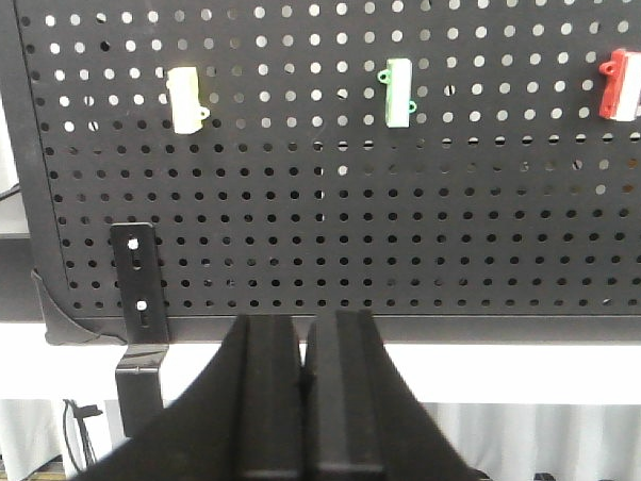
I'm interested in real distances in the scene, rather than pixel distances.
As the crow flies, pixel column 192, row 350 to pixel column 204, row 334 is 1.4 cm.
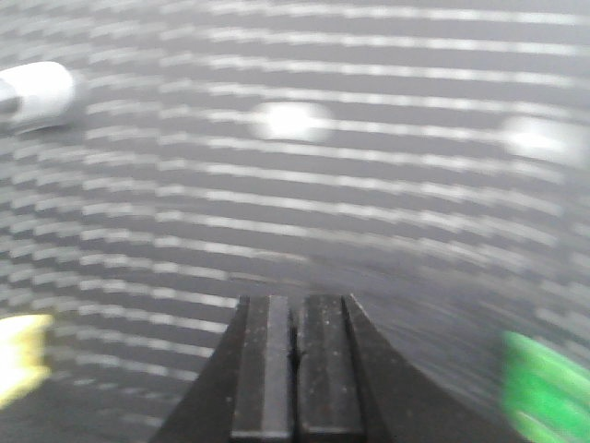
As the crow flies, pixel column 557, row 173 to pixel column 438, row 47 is 9.3 cm.
